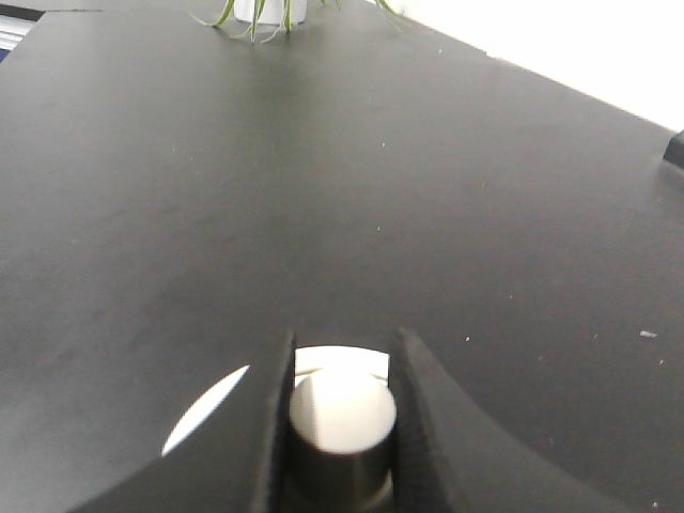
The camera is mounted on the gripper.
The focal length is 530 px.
Q1. Estimate how far from the lens pixel (561, 423) is. Answer in inches. Answer in JSON.
A1. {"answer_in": 9.3}

Q2. Compute the depth of pixel (324, 24) in camera coordinates. Answer in inches. Answer in JSON.
A2. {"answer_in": 40.7}

Q3. Which is the more faraway one, pixel (181, 401) or pixel (171, 462)? Answer in JSON.
A3. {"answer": "pixel (181, 401)"}

Q4. Which one's nearer, pixel (541, 219) or pixel (611, 177)? Answer in JSON.
A4. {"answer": "pixel (541, 219)"}

Q5. What is the distance between the camera and pixel (441, 20)? Answer in inches. Answer in JSON.
A5. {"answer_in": 40.6}

